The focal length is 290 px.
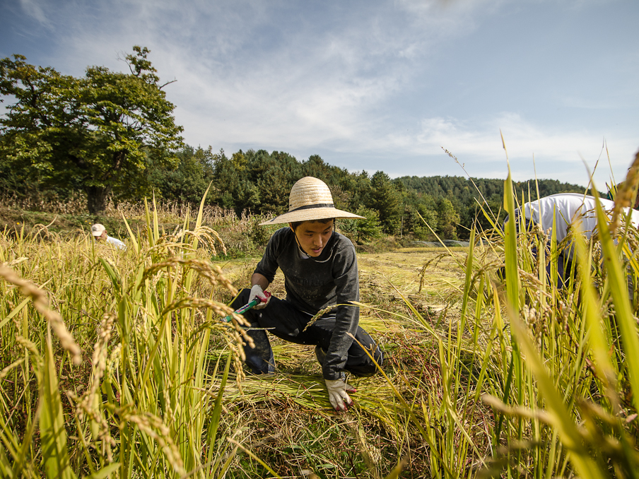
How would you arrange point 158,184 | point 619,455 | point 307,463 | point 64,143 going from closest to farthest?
point 619,455, point 307,463, point 64,143, point 158,184

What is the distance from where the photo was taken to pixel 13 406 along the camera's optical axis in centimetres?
93

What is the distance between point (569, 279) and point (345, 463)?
111cm

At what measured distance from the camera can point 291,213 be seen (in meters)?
1.78

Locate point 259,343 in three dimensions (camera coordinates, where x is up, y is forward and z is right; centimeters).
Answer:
(-72, 203, -40)

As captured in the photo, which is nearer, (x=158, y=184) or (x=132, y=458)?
(x=132, y=458)

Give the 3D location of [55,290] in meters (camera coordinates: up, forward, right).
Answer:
(-0.27, 1.63, -1.41)

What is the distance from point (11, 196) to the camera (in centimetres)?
1990

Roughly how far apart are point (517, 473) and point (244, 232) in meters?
10.8

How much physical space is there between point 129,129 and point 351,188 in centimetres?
2220

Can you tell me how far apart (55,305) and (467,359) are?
228cm

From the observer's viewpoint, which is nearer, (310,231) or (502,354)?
(502,354)

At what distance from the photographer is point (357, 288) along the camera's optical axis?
1.81 meters

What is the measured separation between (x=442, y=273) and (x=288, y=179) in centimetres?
2675

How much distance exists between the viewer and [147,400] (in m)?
0.77

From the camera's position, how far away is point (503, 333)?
83cm

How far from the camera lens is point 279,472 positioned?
46.7 inches

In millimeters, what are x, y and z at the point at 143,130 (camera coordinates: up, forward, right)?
(5632, 15507, -9008)

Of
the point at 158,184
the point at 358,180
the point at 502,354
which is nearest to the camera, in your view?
the point at 502,354

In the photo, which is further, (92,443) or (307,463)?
(307,463)

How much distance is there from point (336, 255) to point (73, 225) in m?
9.98

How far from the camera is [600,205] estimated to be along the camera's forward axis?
367 millimetres

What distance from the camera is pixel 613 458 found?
0.25 metres
